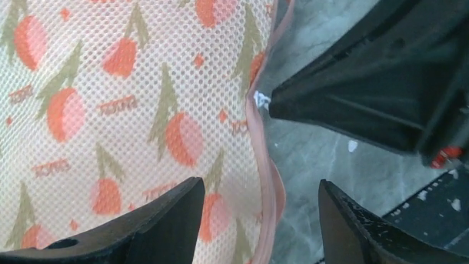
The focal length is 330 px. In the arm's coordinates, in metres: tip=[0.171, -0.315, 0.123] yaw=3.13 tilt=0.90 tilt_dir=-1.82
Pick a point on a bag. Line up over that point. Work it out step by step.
Bag: pixel (127, 42)
Going straight down, the gripper lands at: (248, 178)
Gap right in the picture ≈ -0.063 m
Gap up in the picture ≈ 0.072 m
Picture right, in the arm's axes = (cos(yaw), sin(yaw)) = (cos(3.13), sin(3.13)) = (-1.000, 0.012)
Picture up, in the arm's axes = (-sin(yaw), cos(yaw)) = (-0.012, -1.000)
Move = gap right * picture right + gap up * picture up = -0.063 * (-1.000, 0.012) + 0.072 * (-0.012, -1.000) = (0.062, -0.073) m
Target = tip + move = (0.171, -0.315) + (0.062, -0.073) = (0.233, -0.388) m
Distance to move = sqrt(0.062^2 + (-0.073)^2) = 0.096 m
Lined up before moving (within 0.02 m)? 0.096 >= 0.02, so no
